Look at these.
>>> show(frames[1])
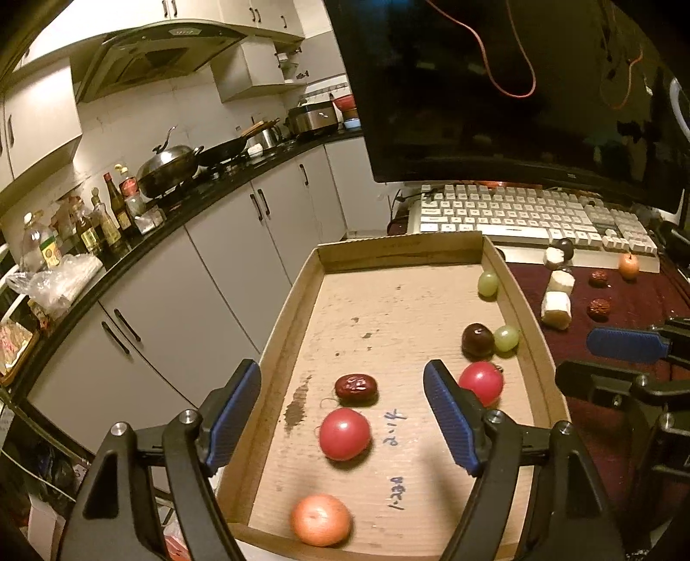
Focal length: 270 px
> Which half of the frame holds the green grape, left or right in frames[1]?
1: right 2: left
1
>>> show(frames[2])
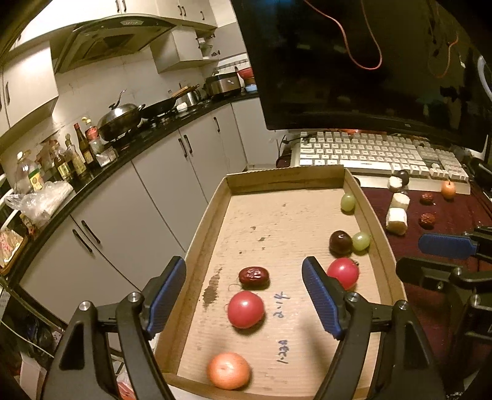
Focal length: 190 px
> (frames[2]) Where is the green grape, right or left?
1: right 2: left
1
